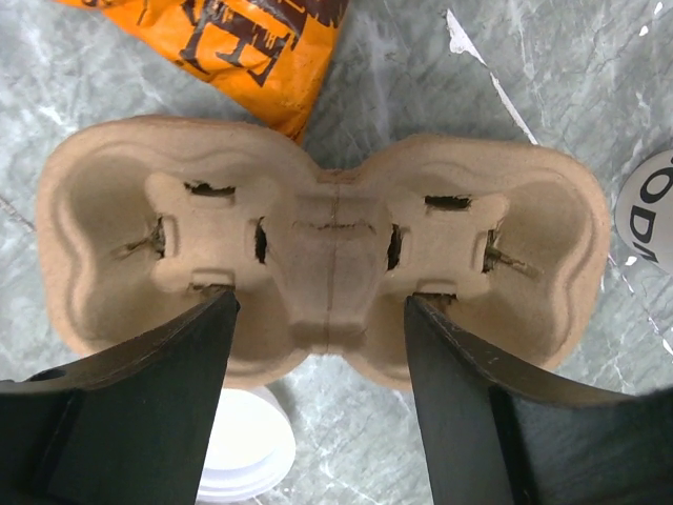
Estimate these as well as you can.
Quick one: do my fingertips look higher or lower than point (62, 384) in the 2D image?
higher
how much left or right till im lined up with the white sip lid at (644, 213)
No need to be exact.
right 6 inches
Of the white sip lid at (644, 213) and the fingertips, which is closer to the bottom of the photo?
the fingertips
